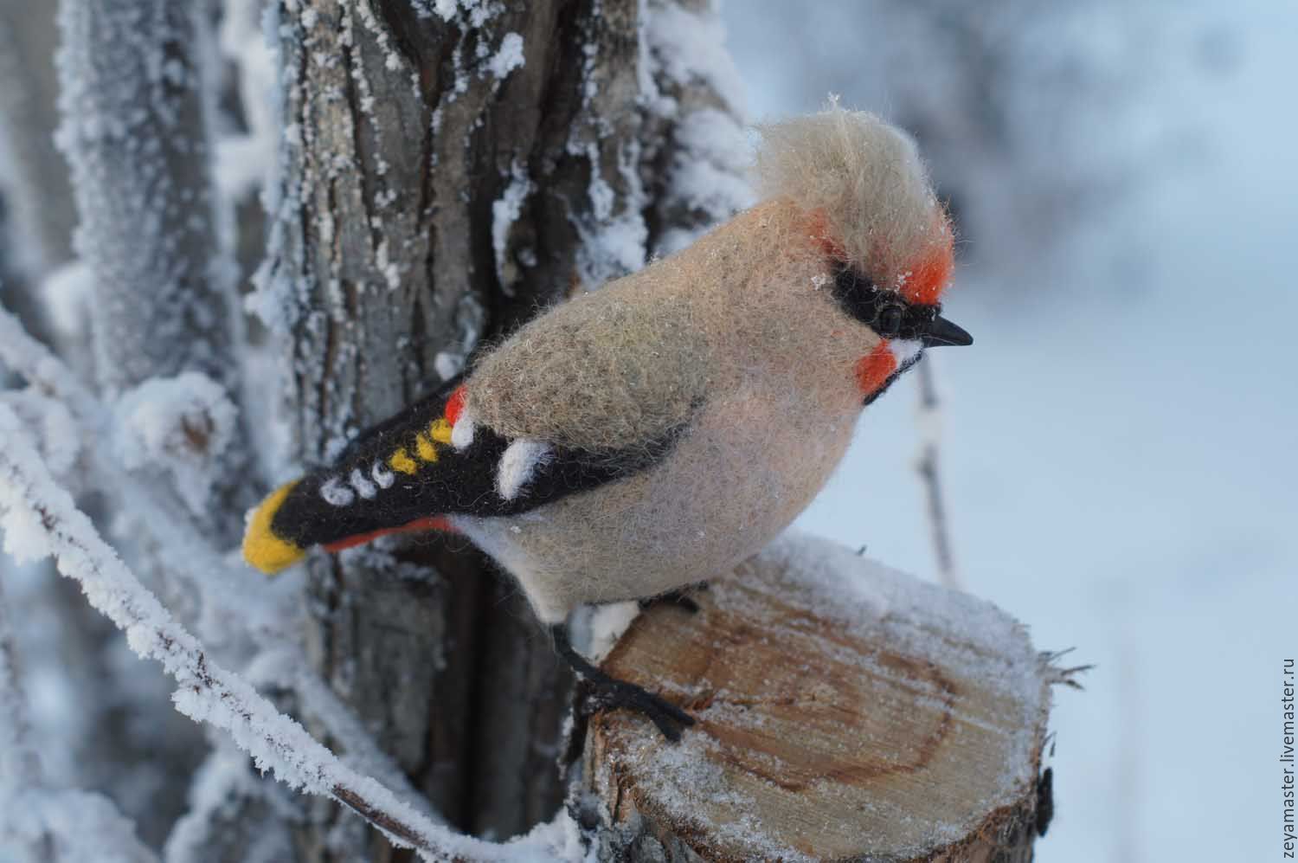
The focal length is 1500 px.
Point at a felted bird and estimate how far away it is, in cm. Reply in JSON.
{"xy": [664, 397], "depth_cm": 33.6}
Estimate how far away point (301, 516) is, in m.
0.373
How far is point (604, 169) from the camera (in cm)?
41.1
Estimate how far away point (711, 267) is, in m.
0.343
